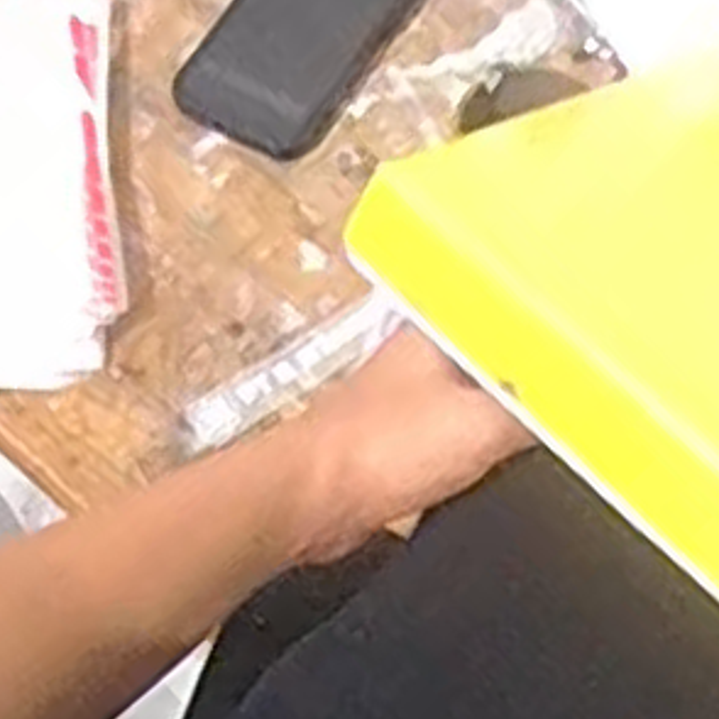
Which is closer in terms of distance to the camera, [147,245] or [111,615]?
[111,615]

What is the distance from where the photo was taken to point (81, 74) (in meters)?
0.820

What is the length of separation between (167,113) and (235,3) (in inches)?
3.20

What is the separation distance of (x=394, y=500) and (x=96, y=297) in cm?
26.9

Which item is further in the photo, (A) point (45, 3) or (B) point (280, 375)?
(A) point (45, 3)

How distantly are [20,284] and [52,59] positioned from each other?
141mm

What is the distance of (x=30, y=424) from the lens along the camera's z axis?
2.406 ft

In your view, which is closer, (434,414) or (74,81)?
(434,414)

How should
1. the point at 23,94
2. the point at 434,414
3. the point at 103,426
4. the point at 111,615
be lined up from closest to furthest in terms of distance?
the point at 111,615, the point at 434,414, the point at 103,426, the point at 23,94

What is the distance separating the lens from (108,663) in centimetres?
45.8

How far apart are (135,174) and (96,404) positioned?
0.432 feet

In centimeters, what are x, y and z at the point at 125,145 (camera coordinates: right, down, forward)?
(-12.1, -11.1, 80.7)

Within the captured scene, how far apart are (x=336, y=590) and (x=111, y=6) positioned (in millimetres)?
440

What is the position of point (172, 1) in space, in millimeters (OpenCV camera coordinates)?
(-104, -198, 868)

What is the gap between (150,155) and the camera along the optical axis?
0.808m

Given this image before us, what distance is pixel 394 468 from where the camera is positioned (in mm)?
532

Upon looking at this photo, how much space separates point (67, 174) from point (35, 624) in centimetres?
38.7

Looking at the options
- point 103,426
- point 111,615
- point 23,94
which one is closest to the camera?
point 111,615

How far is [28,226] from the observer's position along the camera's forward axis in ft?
2.519

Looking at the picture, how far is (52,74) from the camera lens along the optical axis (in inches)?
32.15

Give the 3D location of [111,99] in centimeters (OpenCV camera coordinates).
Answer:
(-13.1, -13.6, 81.8)

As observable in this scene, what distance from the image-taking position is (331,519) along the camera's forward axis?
1.725 ft

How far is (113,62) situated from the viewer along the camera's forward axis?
0.832 m
